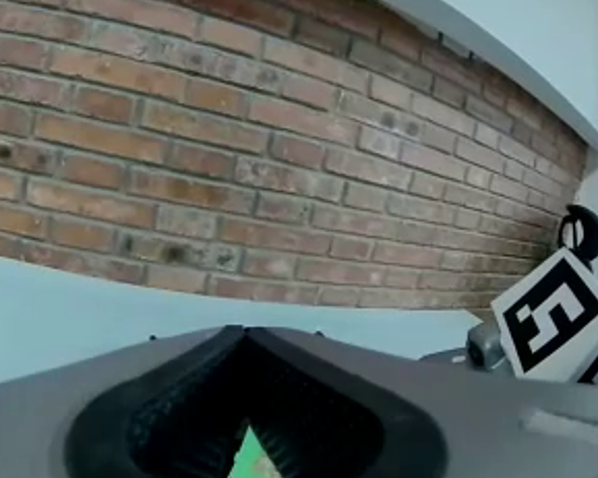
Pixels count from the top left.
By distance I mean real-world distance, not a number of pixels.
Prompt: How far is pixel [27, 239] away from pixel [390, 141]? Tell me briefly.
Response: About 0.742 metres apart.

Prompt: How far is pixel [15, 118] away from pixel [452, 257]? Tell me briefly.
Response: About 1.041 metres apart.

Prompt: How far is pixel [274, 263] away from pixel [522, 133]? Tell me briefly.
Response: About 0.850 metres apart.

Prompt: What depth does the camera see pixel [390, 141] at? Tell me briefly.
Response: I'd estimate 0.655 metres.

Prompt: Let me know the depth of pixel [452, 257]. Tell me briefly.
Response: About 0.854 metres from the camera.

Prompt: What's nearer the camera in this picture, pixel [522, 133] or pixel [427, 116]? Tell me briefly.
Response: Pixel [427, 116] is closer to the camera.

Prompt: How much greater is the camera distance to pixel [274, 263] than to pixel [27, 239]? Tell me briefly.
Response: It's 0.207 metres deeper.

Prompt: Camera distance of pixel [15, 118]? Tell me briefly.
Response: Roughly 0.354 metres.

